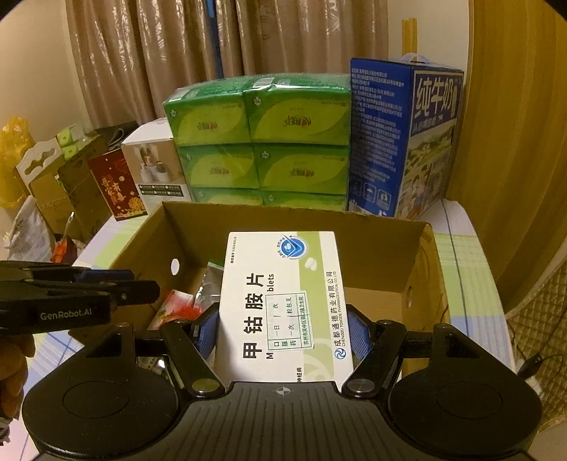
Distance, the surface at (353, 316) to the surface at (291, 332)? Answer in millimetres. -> 29 mm.
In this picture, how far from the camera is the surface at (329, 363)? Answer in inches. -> 4.0 in.
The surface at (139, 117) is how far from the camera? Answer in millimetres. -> 1266 mm.
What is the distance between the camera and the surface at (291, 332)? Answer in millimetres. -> 110 mm.
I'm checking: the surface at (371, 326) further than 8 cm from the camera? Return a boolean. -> True
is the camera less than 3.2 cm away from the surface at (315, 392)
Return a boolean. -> False
